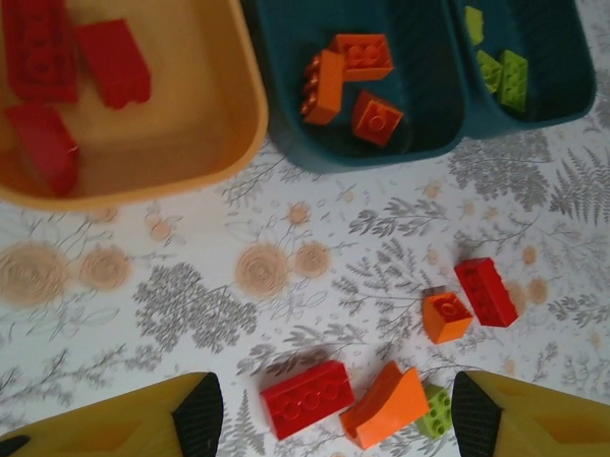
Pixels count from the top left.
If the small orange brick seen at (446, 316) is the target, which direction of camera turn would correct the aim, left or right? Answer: right
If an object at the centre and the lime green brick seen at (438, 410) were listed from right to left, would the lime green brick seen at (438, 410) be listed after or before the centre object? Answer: before
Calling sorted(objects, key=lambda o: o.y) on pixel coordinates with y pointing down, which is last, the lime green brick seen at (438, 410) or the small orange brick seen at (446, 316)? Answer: the lime green brick
